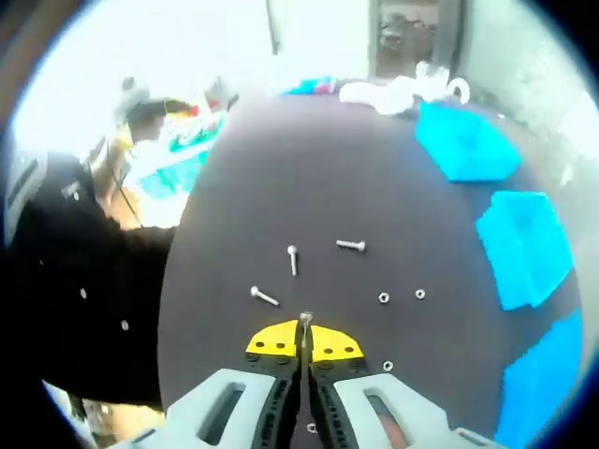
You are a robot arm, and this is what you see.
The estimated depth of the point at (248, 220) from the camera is 20.0 cm.
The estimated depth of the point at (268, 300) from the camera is 15.4 cm.
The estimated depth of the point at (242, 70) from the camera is 114.9 cm.
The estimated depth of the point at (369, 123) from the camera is 27.7 cm.
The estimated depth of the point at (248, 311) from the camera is 15.4 cm.
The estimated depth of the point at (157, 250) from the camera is 31.3 cm.
